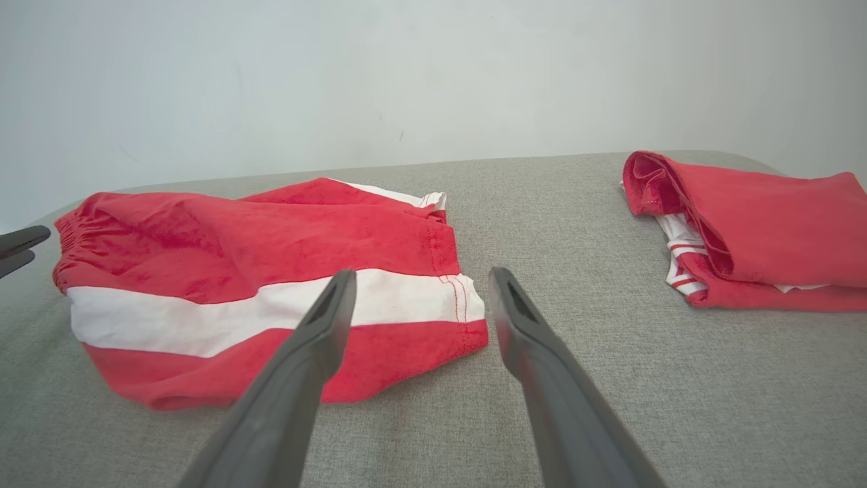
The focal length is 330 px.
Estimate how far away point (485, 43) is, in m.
0.507
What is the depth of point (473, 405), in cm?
17.1
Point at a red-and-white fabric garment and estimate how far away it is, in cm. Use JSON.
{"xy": [194, 272], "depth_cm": 23.3}
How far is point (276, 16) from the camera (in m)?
0.509
